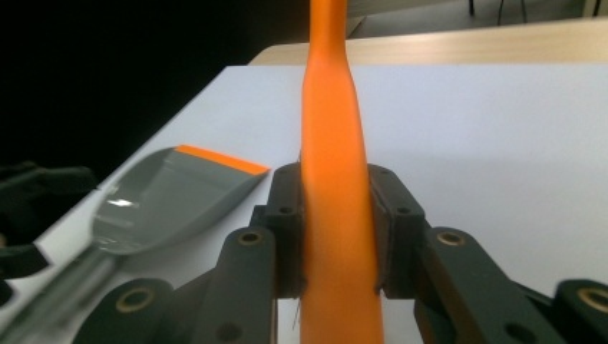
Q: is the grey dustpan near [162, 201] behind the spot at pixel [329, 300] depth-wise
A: Yep
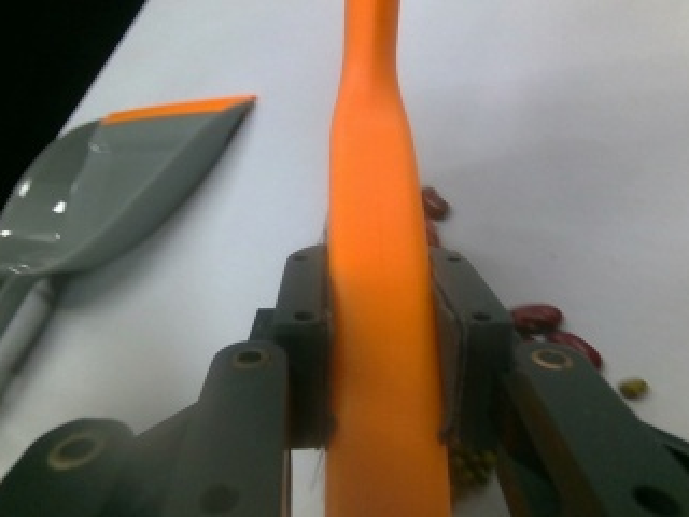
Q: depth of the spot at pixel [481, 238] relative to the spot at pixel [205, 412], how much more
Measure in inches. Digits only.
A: 4.0
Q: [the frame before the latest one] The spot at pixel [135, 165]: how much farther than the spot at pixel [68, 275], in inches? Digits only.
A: 4.6
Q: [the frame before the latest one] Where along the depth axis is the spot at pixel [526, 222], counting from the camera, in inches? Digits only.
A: 7.3
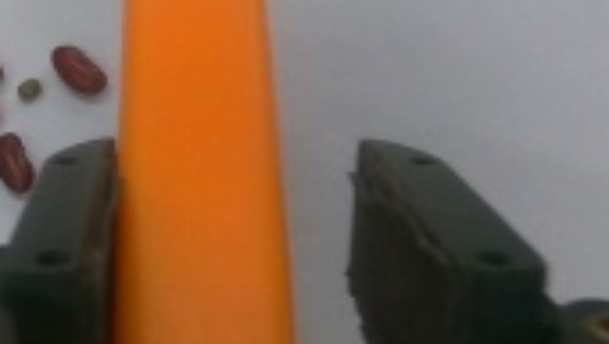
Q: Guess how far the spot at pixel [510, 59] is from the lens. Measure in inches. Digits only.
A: 7.9
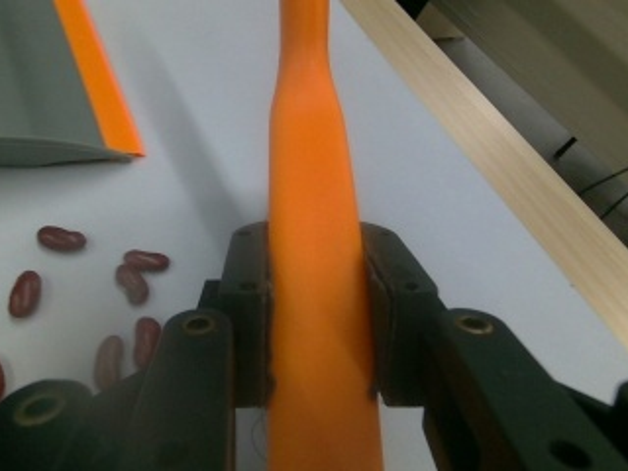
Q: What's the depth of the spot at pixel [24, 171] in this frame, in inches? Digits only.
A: 6.2
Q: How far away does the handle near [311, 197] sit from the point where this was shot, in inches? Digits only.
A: 3.6
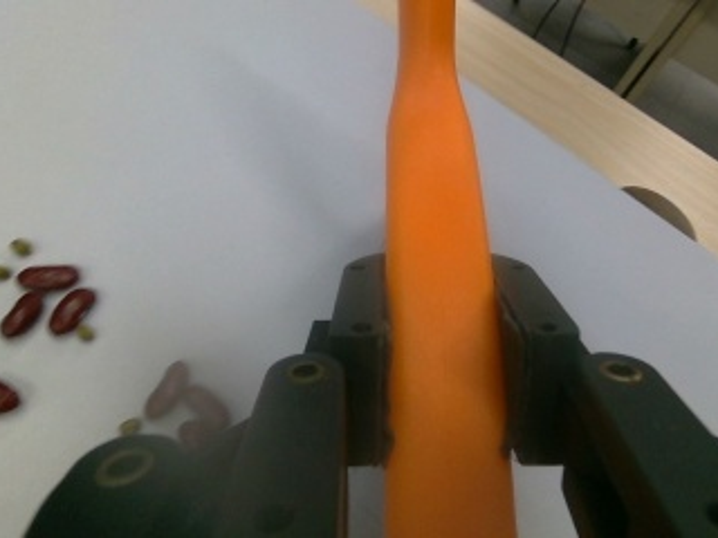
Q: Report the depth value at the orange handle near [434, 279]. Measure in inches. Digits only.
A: 3.3
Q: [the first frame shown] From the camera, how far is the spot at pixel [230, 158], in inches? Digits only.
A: 14.0
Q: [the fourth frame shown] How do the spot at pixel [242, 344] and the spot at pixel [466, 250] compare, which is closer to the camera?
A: spot at pixel [242, 344]
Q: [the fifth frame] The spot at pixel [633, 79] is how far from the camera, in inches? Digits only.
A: 46.0
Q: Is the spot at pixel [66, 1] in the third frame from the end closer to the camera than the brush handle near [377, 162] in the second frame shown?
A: Nope
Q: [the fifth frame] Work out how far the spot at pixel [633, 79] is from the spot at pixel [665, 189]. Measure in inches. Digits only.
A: 44.8
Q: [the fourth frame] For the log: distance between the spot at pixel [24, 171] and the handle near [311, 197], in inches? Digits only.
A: 5.2
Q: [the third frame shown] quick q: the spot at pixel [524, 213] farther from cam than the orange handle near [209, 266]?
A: Yep
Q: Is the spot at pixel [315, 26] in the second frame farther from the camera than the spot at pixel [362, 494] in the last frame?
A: Yep
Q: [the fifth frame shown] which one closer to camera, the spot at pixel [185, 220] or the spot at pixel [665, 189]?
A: spot at pixel [185, 220]
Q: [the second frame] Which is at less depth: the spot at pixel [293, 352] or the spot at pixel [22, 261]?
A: spot at pixel [293, 352]
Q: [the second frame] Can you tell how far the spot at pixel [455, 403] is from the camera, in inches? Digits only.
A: 3.1
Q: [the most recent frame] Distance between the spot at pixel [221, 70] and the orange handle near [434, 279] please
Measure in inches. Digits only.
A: 6.8
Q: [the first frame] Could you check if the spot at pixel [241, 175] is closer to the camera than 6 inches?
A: Nope
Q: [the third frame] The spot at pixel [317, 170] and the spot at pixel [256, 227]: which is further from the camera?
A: spot at pixel [317, 170]
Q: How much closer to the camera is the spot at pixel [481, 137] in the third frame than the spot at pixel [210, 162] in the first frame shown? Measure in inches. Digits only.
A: 6.7
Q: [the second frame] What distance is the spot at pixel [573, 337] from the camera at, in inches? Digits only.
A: 5.1
